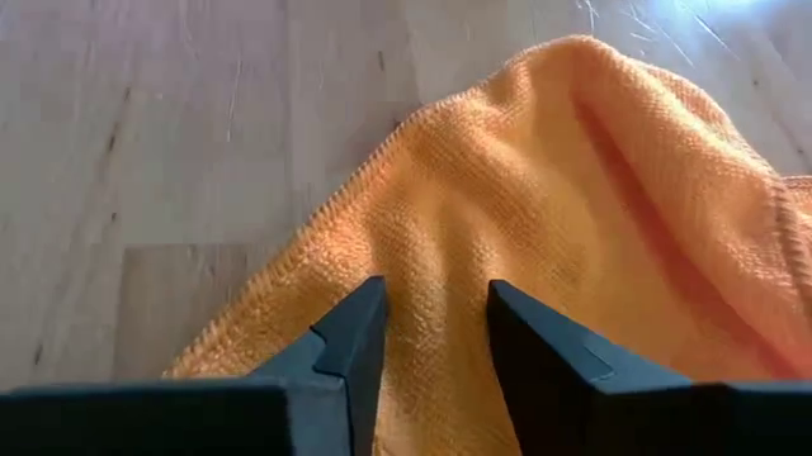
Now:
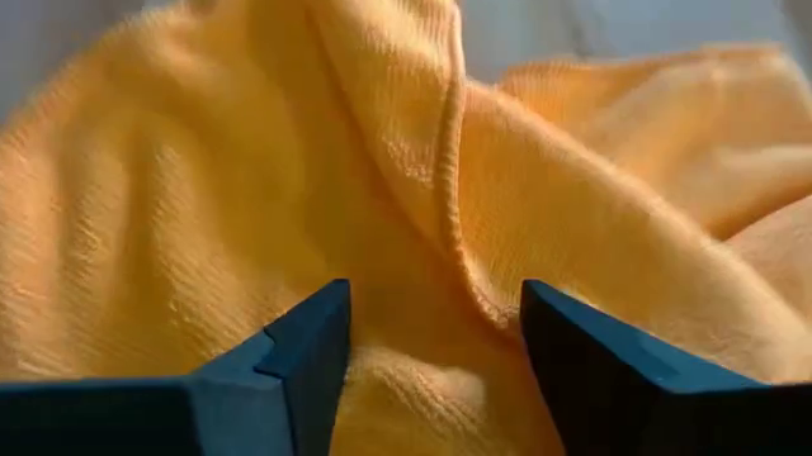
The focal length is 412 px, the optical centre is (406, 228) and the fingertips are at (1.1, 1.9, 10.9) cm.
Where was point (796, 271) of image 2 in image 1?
out of view
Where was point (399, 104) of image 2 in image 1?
[730, 207]
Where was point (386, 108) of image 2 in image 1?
[717, 210]
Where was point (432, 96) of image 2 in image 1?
[761, 201]
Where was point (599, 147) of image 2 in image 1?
out of view
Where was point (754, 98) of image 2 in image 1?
out of view
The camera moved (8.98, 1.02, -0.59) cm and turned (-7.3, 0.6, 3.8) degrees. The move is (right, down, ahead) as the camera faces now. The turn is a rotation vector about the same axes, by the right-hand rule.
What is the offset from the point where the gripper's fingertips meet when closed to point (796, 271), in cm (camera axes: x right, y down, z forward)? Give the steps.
Same point in image 1: out of view, so can't triangulate
Estimated depth ≈ 12.4 cm
Right of the camera ≈ 11.9 cm
Down from the camera ≈ 1.3 cm
Offset = (right, down, depth) − fingertips = (11.9, 1.3, 12.4) − (1.1, 1.9, 10.9) = (10.8, -0.6, 1.5) cm
Would the fingertips close on that exact spot? no
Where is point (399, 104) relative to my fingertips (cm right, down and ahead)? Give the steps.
Same point in image 1: (730, 207)
Lens distortion: small
With the camera's turn undone = (730, 207) rotated by (7.3, -0.6, -3.8) degrees = (725, 132)
Parallax in x = 725 − 399 = 326 px
Pixels from centre = 725 − 406 = 319 px
Depth = (focal length × move right − pixels from centre × move ahead) / parallax = (412 × 8.98 − 319 × (-0.59)) / 326 = (3699.76 − (-188.21)) / 326 = 3887.97 / 326 = 11.9 cm
Right of the camera = (x − centre x) × depth / focal length = (399 − 406) × 11.9 / 412 = -0.2 cm
Down from the camera = (y − centre y) × depth / focal length = (104 − 228) × 11.9 / 412 = -3.6 cm
Offset = (right, down, depth) − fingertips = (-0.2, -3.6, 11.9) − (1.1, 1.9, 10.9) = (-1.3, -5.5, 1.0) cm
Would the fingertips close on that exact spot? no
